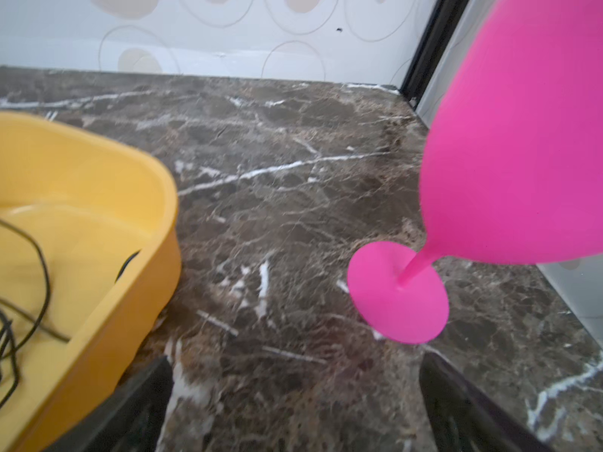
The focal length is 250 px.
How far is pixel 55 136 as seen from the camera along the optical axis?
0.145 meters

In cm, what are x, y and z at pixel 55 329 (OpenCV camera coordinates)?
(-13.7, 5.3, 13.7)

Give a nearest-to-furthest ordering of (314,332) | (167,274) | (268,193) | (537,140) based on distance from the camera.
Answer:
1. (537,140)
2. (167,274)
3. (314,332)
4. (268,193)

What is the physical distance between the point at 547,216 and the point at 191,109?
0.315m

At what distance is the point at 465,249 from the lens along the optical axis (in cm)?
11.4

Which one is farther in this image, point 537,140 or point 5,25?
point 5,25

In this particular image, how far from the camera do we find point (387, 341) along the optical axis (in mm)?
165

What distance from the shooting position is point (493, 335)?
0.178 meters

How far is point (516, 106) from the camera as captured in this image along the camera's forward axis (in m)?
0.071

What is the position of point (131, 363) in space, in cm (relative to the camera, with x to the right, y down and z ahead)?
(-9.3, 7.0, 13.7)

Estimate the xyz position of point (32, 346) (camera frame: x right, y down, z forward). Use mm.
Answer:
(-143, 60, 131)

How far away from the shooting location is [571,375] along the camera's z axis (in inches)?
6.65

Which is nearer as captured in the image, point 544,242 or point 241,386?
point 544,242

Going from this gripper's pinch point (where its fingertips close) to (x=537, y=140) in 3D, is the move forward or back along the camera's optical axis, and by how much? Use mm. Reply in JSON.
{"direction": "back", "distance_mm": 26}

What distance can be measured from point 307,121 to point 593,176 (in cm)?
27.0

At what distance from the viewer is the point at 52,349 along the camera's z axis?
13.1 centimetres

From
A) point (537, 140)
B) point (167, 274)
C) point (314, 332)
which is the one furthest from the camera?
point (314, 332)

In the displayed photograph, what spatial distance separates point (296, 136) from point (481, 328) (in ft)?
0.758

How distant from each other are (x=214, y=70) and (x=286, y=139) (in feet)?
0.649

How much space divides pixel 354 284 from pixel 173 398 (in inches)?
4.93

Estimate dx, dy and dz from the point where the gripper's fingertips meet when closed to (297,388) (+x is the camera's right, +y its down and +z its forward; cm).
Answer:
(0.1, 3.5, 4.8)

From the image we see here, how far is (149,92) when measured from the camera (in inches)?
11.65

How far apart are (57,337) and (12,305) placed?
0.038 metres

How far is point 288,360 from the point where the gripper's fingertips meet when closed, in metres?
0.060

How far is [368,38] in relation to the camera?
379 mm

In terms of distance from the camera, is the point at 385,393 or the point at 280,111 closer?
the point at 385,393

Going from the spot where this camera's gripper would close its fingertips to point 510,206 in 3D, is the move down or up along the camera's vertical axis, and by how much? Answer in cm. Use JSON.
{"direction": "up", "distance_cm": 5.6}
